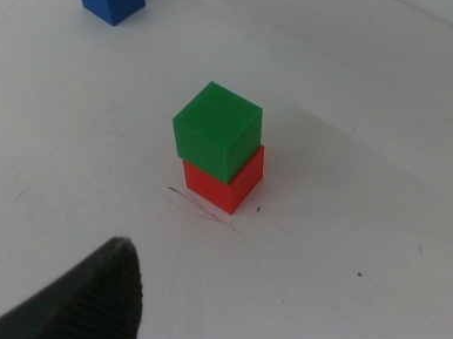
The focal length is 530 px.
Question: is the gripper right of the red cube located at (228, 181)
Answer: yep

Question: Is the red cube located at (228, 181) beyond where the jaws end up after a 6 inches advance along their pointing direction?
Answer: yep

